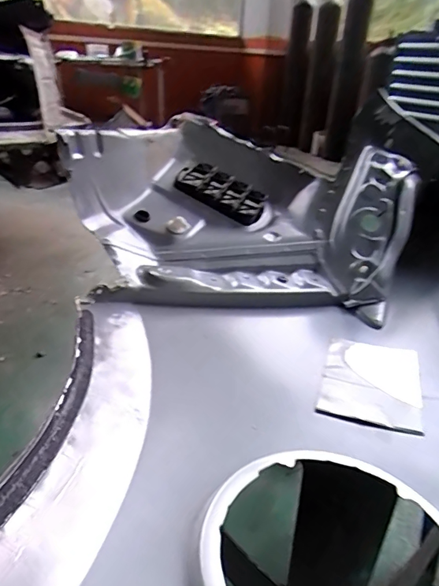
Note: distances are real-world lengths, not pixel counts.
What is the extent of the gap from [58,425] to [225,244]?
412 mm

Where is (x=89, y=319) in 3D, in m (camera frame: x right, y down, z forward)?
(-0.146, 0.030, 0.490)

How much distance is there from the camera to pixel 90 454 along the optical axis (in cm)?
34.1

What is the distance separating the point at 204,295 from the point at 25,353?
32.88 inches

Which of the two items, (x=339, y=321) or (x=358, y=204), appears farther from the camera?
(x=358, y=204)

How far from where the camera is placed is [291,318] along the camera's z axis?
2.031 feet

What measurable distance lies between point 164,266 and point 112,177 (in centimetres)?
16.5

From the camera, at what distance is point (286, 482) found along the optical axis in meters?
0.898

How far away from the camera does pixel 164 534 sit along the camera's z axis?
300 mm

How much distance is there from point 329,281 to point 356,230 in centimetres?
11.2

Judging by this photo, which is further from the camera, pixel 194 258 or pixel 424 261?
pixel 424 261

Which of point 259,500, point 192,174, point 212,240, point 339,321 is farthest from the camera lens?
point 259,500

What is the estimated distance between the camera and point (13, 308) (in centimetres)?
146.7

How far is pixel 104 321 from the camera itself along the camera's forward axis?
501mm

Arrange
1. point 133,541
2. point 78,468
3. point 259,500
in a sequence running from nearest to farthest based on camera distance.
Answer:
point 133,541 < point 78,468 < point 259,500

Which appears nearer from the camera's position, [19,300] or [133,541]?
[133,541]

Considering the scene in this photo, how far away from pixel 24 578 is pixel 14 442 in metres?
0.825

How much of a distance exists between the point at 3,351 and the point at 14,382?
15.1 cm

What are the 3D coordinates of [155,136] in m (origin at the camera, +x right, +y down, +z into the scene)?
(-0.110, -0.269, 0.749)

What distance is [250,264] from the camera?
66.5 centimetres

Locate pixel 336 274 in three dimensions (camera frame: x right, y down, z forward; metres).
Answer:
(0.179, -0.029, 0.665)

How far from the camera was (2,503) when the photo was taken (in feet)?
0.902

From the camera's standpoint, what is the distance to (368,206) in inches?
26.96
